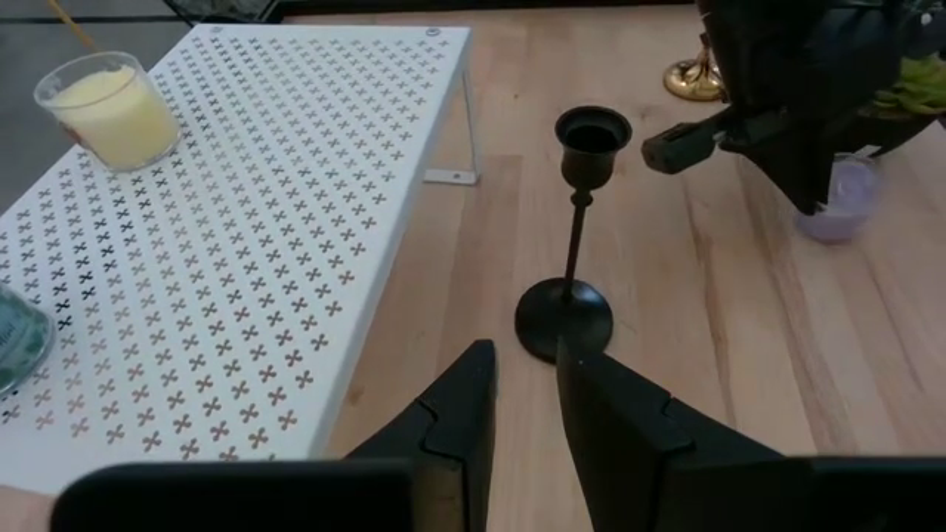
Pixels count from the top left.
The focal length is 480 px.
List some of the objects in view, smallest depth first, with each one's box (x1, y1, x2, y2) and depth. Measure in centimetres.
1. teal glass jar: [0, 284, 53, 398], 19.2 cm
2. white perforated metal rack: [0, 25, 469, 492], 21.1 cm
3. yellow candle in glass: [37, 52, 179, 171], 24.3 cm
4. black candlestick holder: [514, 106, 633, 364], 33.5 cm

